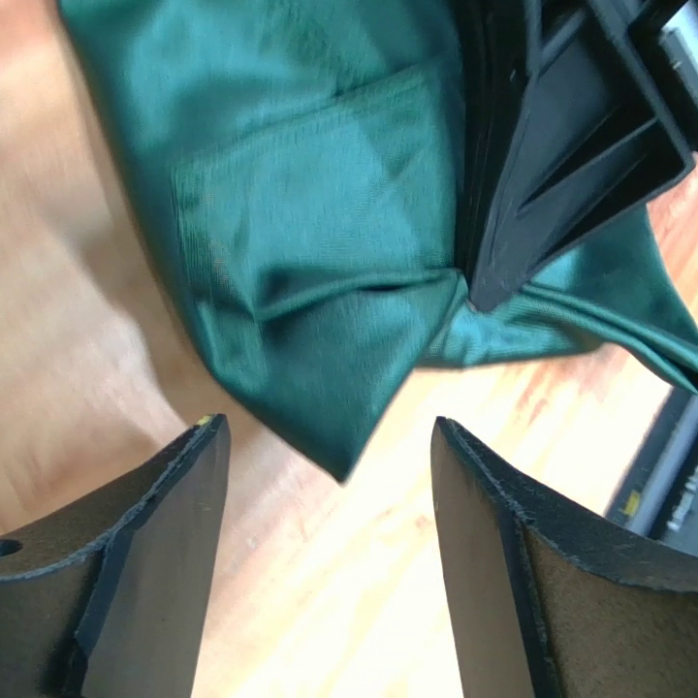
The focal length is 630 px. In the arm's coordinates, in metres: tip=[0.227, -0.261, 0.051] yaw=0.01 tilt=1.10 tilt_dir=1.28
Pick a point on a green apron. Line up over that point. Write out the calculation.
Green apron: at (278, 103)
Spot straight below the gripper: (312, 435)
Offset right in the picture ≈ 0.003 m
Offset up in the picture ≈ 0.105 m
Picture right, in the arm's axes = (cos(yaw), sin(yaw)) = (cos(0.01), sin(0.01)) = (1.000, 0.010)
Picture up, in the arm's axes = (-sin(yaw), cos(yaw)) = (-0.010, 1.000)
Move = offset right × picture right + offset up × picture up = 0.003 × (1.000, 0.010) + 0.105 × (-0.010, 1.000) = (0.002, 0.105) m
New position = tip + move = (0.227, -0.261) + (0.002, 0.105) = (0.229, -0.156) m
Distance to move = √(0.002² + 0.105²) = 0.105 m
Lined up to begin with (within 0.02 m)? 0.105 ≥ 0.02, so no
